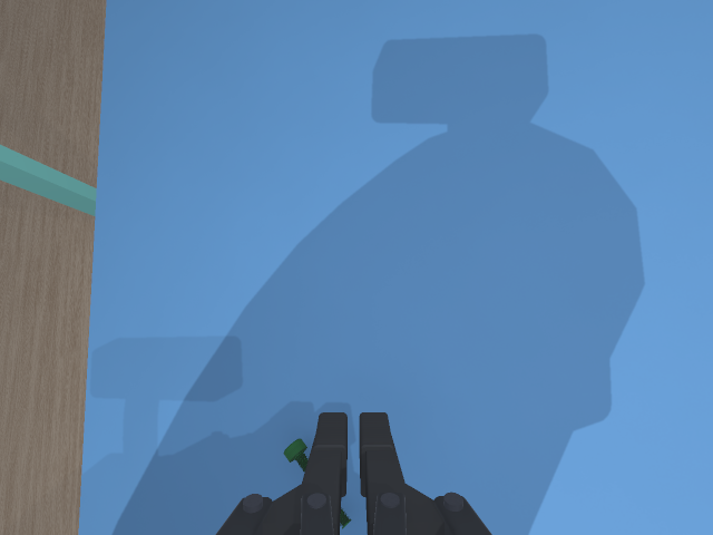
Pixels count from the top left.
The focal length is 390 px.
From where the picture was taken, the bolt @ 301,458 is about 16.7 cm away.
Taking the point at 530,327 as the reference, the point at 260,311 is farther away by 4.0 cm.
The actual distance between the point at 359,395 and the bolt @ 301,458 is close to 3.6 cm.
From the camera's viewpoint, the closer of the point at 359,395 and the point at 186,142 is the point at 359,395.
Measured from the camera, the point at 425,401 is 16.4 cm away.
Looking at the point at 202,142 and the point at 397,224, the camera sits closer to the point at 397,224.
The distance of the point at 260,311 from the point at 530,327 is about 12.6 cm.
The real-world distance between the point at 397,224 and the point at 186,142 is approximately 14.9 cm.
